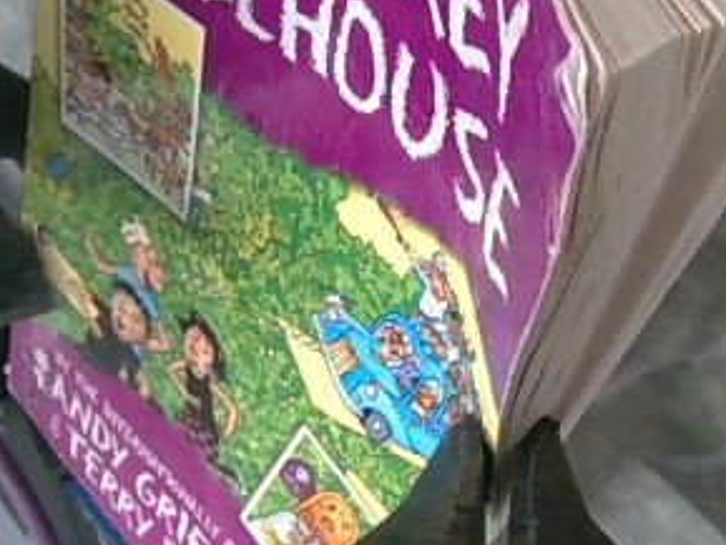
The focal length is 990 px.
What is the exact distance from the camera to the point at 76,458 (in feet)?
0.820

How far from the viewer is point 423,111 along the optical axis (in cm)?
12.9

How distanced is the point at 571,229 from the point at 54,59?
124 millimetres

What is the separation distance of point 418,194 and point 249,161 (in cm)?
3.9

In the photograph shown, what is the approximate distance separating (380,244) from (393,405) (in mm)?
27

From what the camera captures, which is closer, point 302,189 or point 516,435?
point 516,435

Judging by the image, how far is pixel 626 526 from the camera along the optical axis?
0.160 meters

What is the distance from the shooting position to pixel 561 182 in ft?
0.355

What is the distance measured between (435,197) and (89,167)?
0.314ft

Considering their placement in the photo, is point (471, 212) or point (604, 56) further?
point (471, 212)

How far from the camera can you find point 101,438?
9.36 inches

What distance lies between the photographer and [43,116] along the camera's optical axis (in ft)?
0.692

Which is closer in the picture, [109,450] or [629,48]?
[629,48]

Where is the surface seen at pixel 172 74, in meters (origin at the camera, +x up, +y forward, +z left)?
(0.032, 0.172, 0.031)

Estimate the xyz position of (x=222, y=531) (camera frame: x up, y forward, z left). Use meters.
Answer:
(-0.054, 0.210, 0.029)

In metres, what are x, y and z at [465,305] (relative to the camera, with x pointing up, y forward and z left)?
(-0.004, 0.132, -0.014)

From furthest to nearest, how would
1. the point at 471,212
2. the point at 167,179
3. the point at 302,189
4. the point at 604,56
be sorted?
the point at 167,179 → the point at 302,189 → the point at 471,212 → the point at 604,56

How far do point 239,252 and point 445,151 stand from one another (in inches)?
2.26

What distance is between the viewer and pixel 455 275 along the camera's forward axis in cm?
13.3

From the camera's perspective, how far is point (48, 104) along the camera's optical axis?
207mm

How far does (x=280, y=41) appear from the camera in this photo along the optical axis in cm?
14.8

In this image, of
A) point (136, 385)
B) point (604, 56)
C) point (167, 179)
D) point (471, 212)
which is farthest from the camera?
point (136, 385)

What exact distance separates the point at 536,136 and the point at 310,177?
50 millimetres
